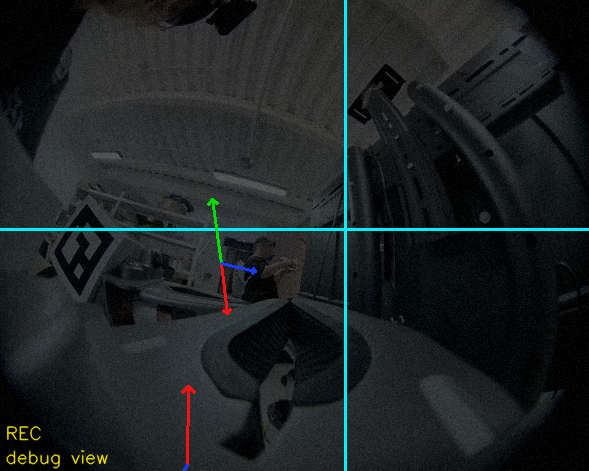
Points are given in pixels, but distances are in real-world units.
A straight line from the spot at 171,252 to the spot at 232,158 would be 2.67 m long.
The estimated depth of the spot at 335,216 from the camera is 0.38 m.
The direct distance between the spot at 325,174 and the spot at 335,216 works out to 2.02 m.
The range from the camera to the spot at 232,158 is 1.99 m.
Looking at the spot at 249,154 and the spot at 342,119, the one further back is the spot at 249,154.
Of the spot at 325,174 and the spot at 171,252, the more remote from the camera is the spot at 171,252.
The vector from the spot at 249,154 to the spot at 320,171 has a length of 1.11 m.
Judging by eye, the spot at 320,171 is 2.10 m from the camera.
